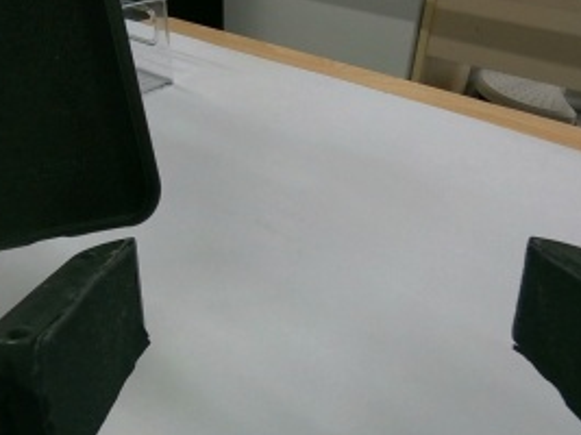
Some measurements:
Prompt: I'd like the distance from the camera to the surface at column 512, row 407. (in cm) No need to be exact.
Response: 18 cm.

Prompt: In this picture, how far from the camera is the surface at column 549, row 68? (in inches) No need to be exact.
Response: 50 in.

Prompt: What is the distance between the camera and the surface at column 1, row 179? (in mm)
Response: 147 mm.

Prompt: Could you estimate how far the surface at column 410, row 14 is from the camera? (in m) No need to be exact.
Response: 1.38 m.

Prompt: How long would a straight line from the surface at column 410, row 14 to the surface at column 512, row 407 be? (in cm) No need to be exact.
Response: 140 cm.

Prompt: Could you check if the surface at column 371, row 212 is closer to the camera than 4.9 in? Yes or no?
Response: No.

